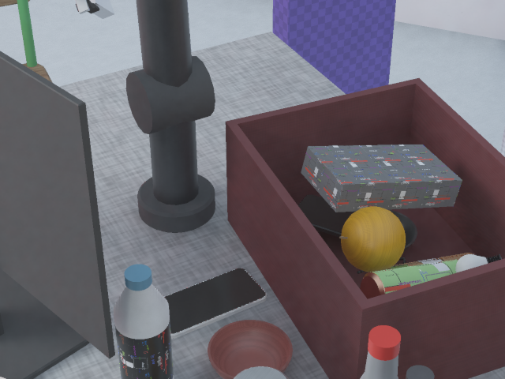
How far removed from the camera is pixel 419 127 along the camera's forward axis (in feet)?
4.824

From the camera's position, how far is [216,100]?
5.703 ft

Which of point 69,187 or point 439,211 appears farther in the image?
point 439,211

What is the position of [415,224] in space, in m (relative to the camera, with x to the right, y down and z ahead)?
(0.234, 0.051, 1.457)

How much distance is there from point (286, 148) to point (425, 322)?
38.8 cm

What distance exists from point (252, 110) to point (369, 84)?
1.512 m

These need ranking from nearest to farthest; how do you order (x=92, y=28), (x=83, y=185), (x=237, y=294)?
(x=83, y=185) < (x=237, y=294) < (x=92, y=28)

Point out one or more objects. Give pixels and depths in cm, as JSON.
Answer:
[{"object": "phone", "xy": [212, 301], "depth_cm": 132.1}, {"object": "bowl", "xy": [248, 347], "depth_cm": 125.7}]

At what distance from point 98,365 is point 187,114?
349 mm

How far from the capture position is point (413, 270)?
3.896 ft

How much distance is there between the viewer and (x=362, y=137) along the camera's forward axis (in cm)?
146.8

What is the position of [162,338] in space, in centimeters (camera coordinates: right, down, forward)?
(-10.2, 16.8, 114.5)

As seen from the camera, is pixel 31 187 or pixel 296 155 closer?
pixel 31 187

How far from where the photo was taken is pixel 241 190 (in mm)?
1377

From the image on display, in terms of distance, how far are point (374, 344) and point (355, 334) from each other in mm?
162

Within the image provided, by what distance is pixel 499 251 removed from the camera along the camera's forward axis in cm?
134.2

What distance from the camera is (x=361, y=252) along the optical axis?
1208 millimetres

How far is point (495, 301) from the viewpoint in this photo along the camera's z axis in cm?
115.6
